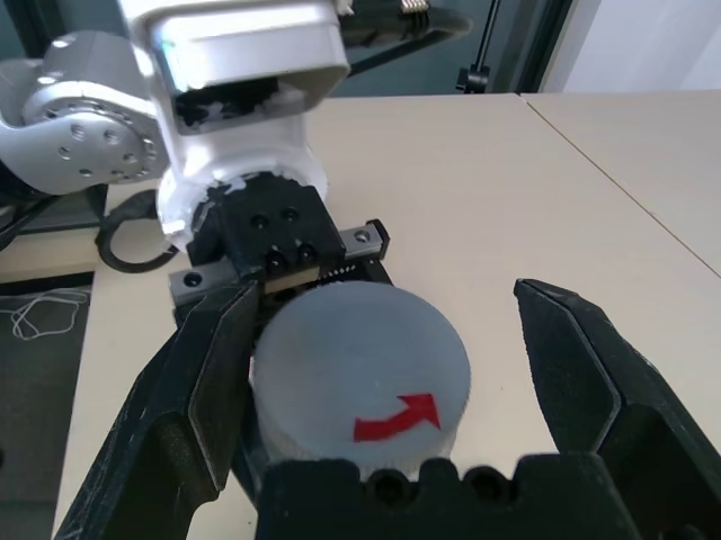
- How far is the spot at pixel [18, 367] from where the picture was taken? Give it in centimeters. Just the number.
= 94.1
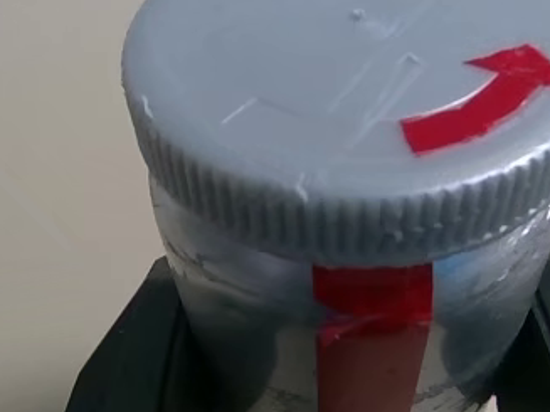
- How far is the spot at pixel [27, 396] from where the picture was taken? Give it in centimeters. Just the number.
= 16.7
